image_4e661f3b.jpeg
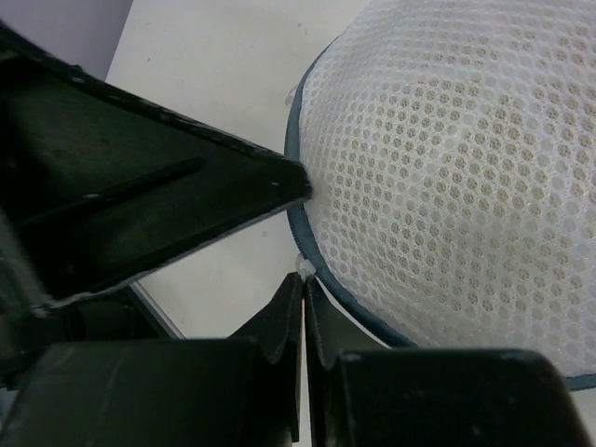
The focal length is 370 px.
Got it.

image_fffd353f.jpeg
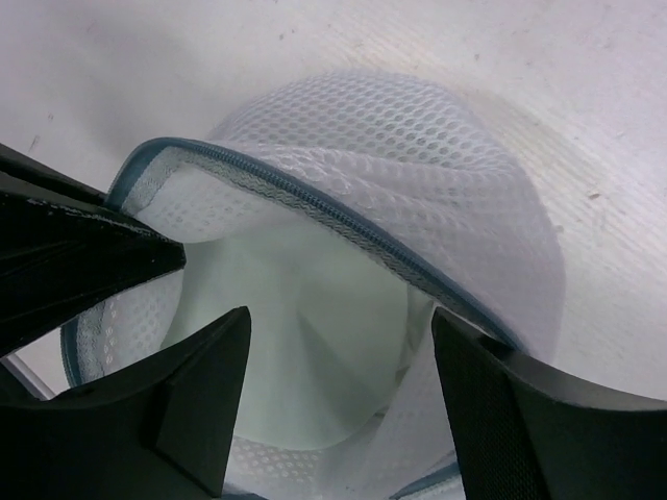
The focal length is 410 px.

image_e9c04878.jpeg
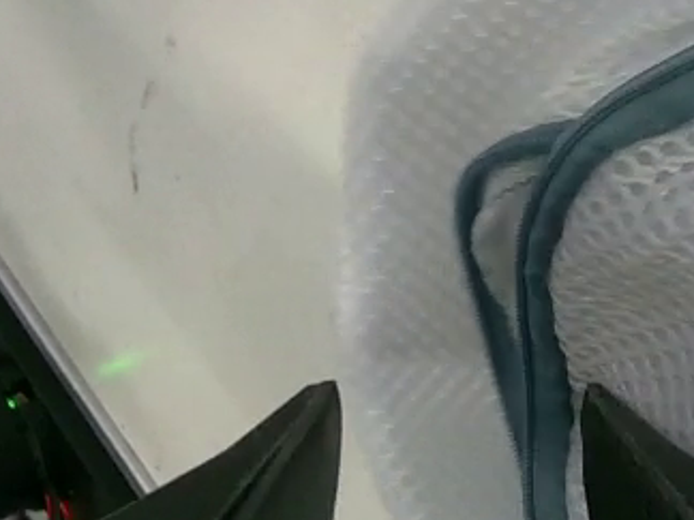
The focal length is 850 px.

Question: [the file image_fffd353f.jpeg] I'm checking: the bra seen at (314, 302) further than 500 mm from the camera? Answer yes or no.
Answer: No.

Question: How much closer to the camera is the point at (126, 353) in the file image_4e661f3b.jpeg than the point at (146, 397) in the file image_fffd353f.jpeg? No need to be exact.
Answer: 39 mm.

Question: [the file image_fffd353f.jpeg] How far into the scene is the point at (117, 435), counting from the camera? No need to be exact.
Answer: 63 mm.

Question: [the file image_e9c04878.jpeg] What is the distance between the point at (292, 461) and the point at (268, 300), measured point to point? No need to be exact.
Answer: 145 mm.

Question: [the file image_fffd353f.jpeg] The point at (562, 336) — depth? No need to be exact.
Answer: 182 mm.

